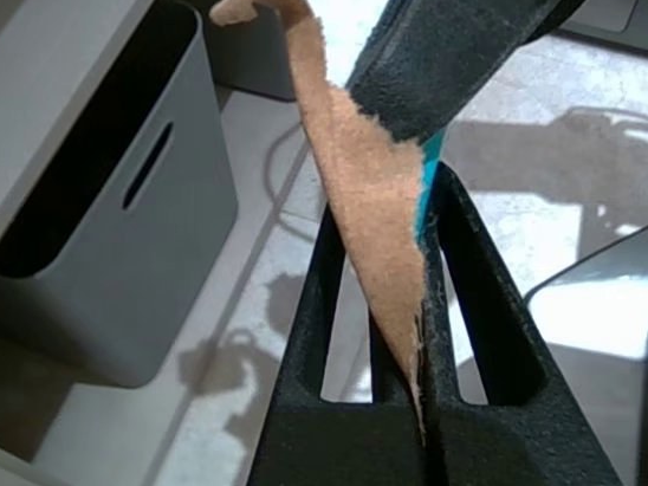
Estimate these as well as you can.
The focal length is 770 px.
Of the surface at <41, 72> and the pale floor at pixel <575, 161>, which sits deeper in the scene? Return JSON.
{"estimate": "pale floor at pixel <575, 161>"}
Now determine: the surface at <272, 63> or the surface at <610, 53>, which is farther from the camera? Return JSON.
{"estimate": "surface at <610, 53>"}
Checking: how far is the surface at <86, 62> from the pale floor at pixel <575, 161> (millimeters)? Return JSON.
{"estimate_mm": 655}
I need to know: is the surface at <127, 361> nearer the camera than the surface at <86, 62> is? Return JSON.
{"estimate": false}
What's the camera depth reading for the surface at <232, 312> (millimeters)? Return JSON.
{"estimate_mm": 848}
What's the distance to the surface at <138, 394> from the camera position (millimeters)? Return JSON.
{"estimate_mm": 787}
